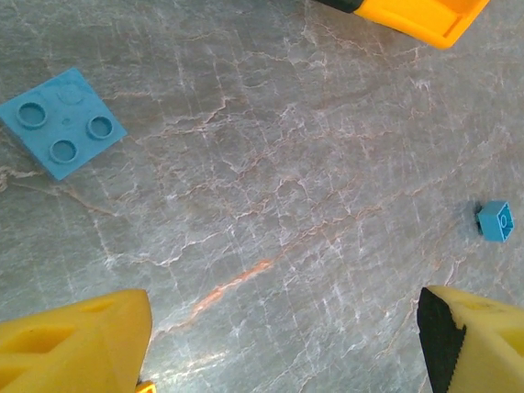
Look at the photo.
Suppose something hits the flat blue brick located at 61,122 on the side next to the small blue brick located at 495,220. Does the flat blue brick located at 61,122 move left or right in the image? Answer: left
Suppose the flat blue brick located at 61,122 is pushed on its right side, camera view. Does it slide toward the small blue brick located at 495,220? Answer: no
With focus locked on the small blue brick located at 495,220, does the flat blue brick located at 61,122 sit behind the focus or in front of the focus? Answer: in front of the focus
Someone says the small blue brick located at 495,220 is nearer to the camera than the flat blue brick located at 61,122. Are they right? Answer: no
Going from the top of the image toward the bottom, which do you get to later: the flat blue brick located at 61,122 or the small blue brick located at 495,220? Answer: the small blue brick
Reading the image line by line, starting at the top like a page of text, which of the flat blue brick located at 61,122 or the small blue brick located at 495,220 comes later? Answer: the small blue brick
